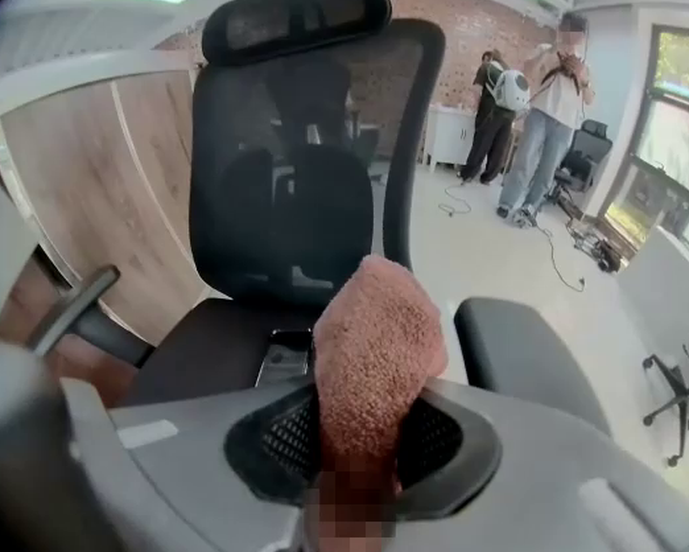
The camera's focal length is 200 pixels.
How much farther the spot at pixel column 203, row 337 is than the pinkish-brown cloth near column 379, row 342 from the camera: 10 inches.
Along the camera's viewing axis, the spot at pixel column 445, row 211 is 60 inches out.
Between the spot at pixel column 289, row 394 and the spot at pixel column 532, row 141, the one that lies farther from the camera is the spot at pixel column 532, row 141.
